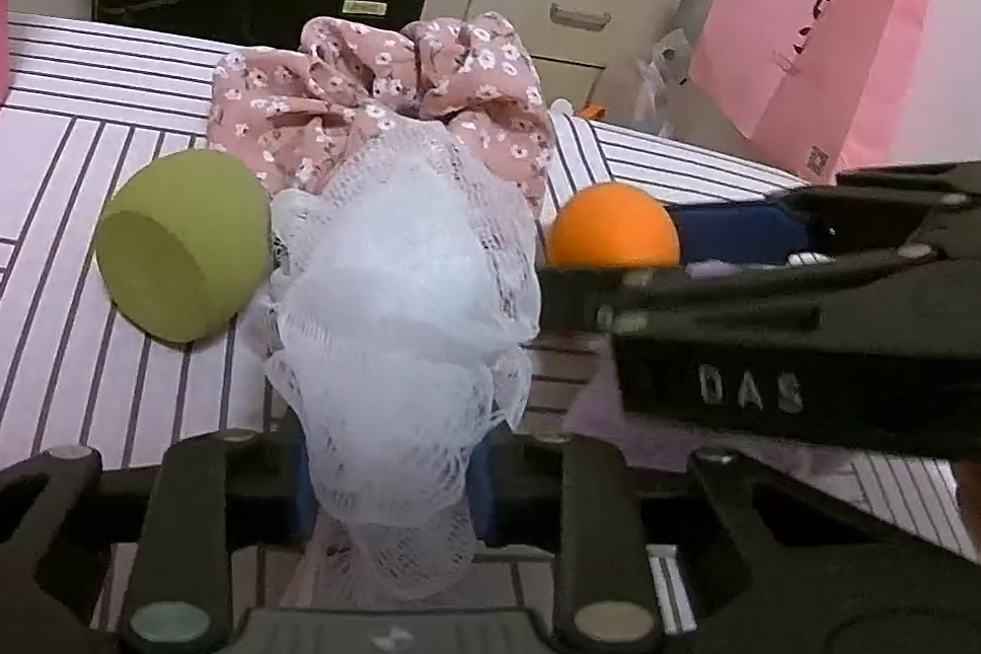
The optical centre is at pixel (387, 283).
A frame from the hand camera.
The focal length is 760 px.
Q1. Where would the green sponge be in the camera's coordinate system (x right, y down, z forward)? Give x, y, z in cm.
A1. [-4.4, 0.5, 16.1]

